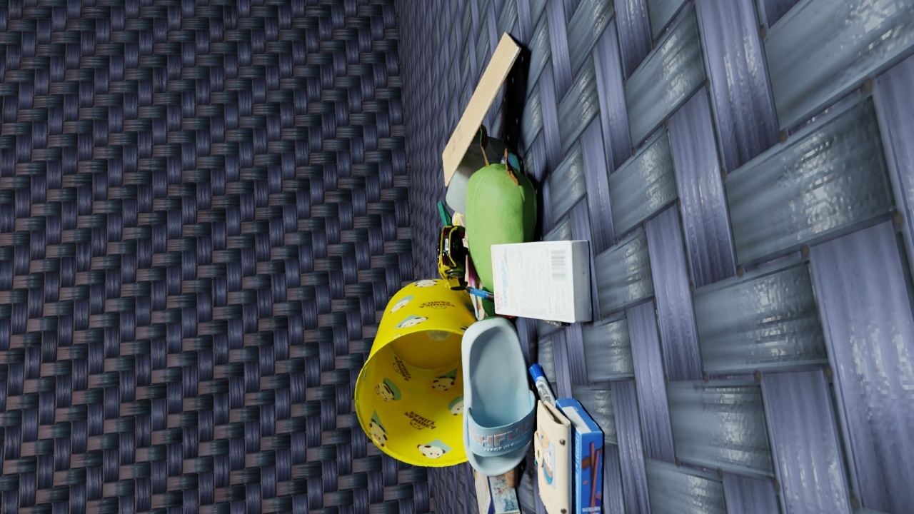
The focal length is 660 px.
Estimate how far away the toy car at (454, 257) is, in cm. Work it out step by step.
Edge pixels: (452, 225), (452, 289)
True size ~ 9.3 cm
Size in the image = 289 - 225 = 64 px
Distance = focal length * true size / size in the image = 660 * 9.3 / 64 = 95.9 cm
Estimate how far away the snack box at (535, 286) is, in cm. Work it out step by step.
Edge pixels: (492, 281), (590, 281)
True size ~ 10.9 cm
Size in the image = 590 - 492 = 98 px
Distance = focal length * true size / size in the image = 660 * 10.9 / 98 = 73.4 cm
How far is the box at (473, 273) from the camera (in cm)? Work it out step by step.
Edge pixels: (454, 212), (485, 319)
True size ~ 17.4 cm
Size in the image = sqrt((485 - 454)**2 + (319 - 212)**2) = 111 px
Distance = focal length * true size / size in the image = 660 * 17.4 / 111 = 103.5 cm
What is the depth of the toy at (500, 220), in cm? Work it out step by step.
Edge pixels: (483, 128), (483, 290)
True size ~ 21.7 cm
Size in the image = 290 - 128 = 162 px
Distance = focal length * true size / size in the image = 660 * 21.7 / 162 = 88.4 cm
